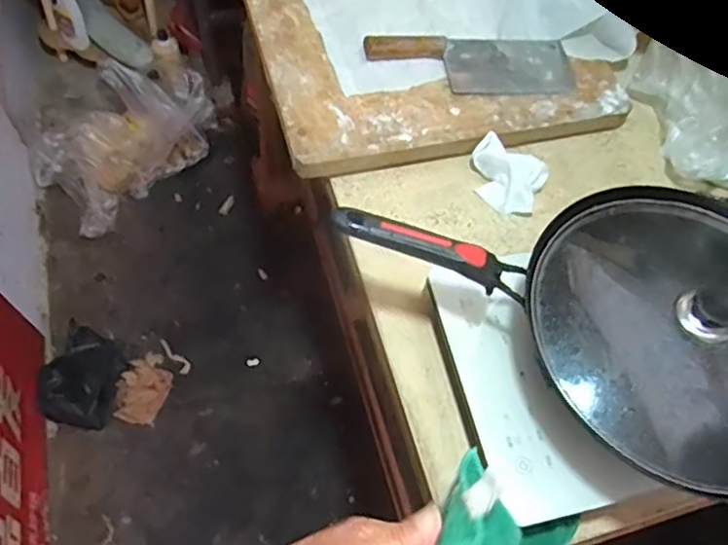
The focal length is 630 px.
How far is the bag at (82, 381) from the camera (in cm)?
139.9
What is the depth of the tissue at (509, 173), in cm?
80.7
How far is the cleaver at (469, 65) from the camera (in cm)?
87.0
